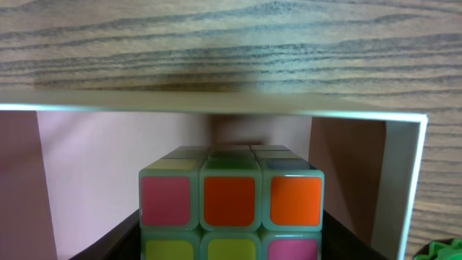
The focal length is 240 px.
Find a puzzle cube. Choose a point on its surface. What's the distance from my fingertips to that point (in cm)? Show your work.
Where the fingertips would meet: at (228, 215), depth ≈ 9.5 cm
Puzzle cube: at (169, 178), depth ≈ 6.8 cm
Ahead = object depth − fingertip depth = 6.8 − 9.5 = -2.7 cm
Right of the fingertips ≈ -1.7 cm
Down from the fingertips ≈ -2.1 cm
Distance = √(ahead² + right² + down²) = √((-2.7)² + (-1.7)² + (-2.1)²) = 3.8 cm
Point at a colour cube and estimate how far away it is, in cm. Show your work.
Position in the image: (225, 245)
Edges: (201, 245), (260, 245)
Apparent size = 260 − 201 = 59 px
Physical size ≈ 1.8 cm
Depth = focal length × physical size ÷ apparent size = 240 × 1.8 ÷ 59 = 7.3 cm
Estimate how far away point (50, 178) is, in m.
0.167
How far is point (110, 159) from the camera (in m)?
0.164
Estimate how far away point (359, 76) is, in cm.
14.8
